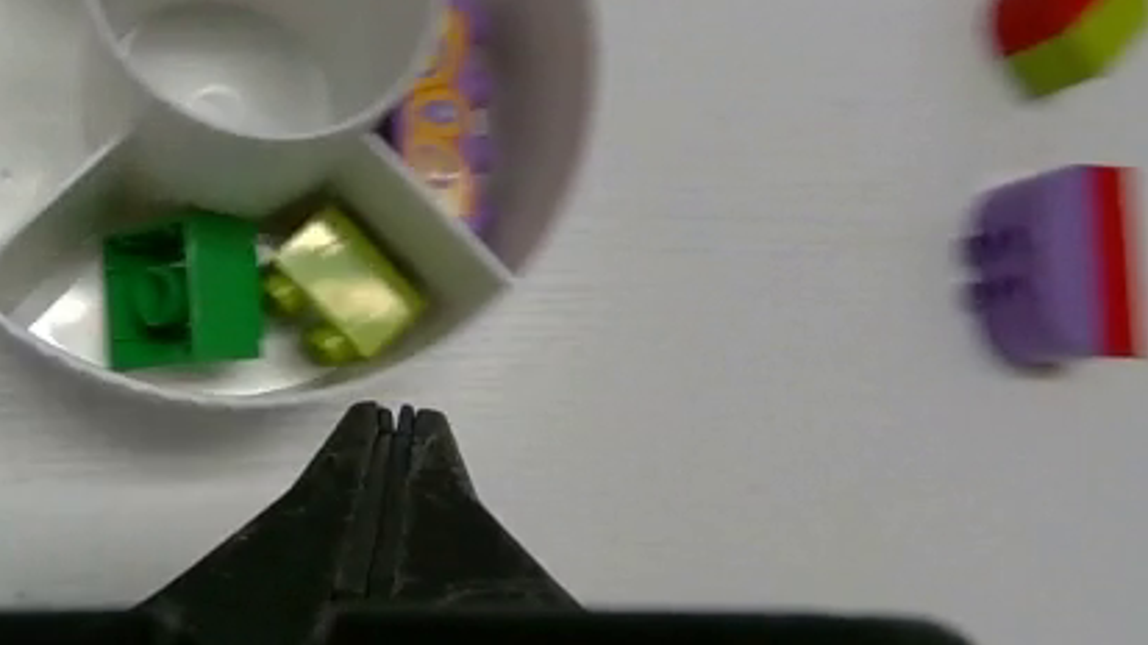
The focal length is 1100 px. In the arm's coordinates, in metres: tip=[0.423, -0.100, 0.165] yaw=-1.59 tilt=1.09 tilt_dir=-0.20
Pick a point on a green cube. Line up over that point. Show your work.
Green cube: at (184, 273)
Where the gripper would land: (234, 464)
Offset right in the image ≈ -0.021 m
Offset up in the image ≈ 0.039 m
Image right, in the arm's axes = (cos(yaw), sin(yaw)) = (cos(-1.59), sin(-1.59)) = (-0.019, -1.000)
Image up, in the arm's axes = (-sin(yaw), cos(yaw)) = (1.000, -0.019)
Move = offset right × image right + offset up × image up = -0.021 × (-0.019, -1.000) + 0.039 × (1.000, -0.019) = (0.039, 0.020) m
New position = tip + move = (0.423, -0.100) + (0.039, 0.020) = (0.462, -0.080) m
Distance to move = √(0.039² + 0.020²) = 0.044 m
Lined up before moving (within 0.02 m)? 0.044 ≥ 0.02, so no
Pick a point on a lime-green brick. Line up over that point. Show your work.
Lime-green brick: at (1116, 20)
Where the gripper would land: (234, 464)
Offset right in the image ≈ 0.284 m
Offset up in the image ≈ 0.151 m
Image right, in the arm's axes = (cos(yaw), sin(yaw)) = (cos(-1.59), sin(-1.59)) = (-0.019, -1.000)
Image up, in the arm's axes = (-sin(yaw), cos(yaw)) = (1.000, -0.019)
Move = offset right × image right + offset up × image up = 0.284 × (-0.019, -1.000) + 0.151 × (1.000, -0.019) = (0.146, -0.287) m
New position = tip + move = (0.423, -0.100) + (0.146, -0.287) = (0.569, -0.387) m
Distance to move = √(0.146² + (-0.287)²) = 0.322 m
Lined up before moving (within 0.02 m)? 0.322 ≥ 0.02, so no
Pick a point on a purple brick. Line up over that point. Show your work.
Purple brick: at (1029, 246)
Where the gripper would land: (234, 464)
Offset right in the image ≈ 0.248 m
Offset up in the image ≈ 0.073 m
Image right, in the arm's axes = (cos(yaw), sin(yaw)) = (cos(-1.59), sin(-1.59)) = (-0.019, -1.000)
Image up, in the arm's axes = (-sin(yaw), cos(yaw)) = (1.000, -0.019)
Move = offset right × image right + offset up × image up = 0.248 × (-0.019, -1.000) + 0.073 × (1.000, -0.019) = (0.068, -0.249) m
New position = tip + move = (0.423, -0.100) + (0.068, -0.249) = (0.491, -0.349) m
Distance to move = √(0.068² + (-0.249)²) = 0.258 m
Lined up before moving (within 0.02 m)? 0.258 ≥ 0.02, so no
